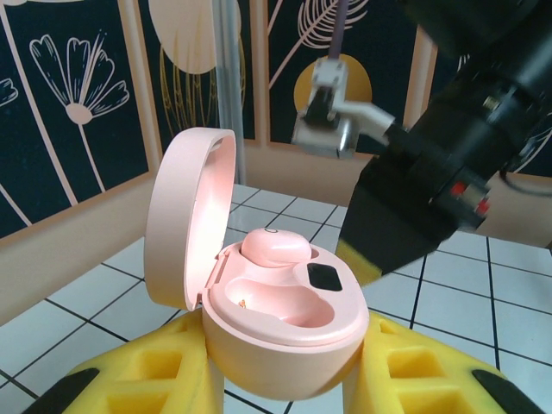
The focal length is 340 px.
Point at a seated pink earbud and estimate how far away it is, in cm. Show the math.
Pixel: (269, 247)
Edge pixels: (241, 247), (310, 247)
Size in the image = 310 - 241 = 69 px
Real size: about 2.0 cm
Distance from the camera = focal length * real size / size in the image = 340 * 2.0 / 69 = 9.9 cm
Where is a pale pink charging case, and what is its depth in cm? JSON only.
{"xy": [285, 336], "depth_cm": 6.5}
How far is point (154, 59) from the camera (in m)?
0.63
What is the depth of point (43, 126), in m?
0.48
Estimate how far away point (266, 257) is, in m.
0.09
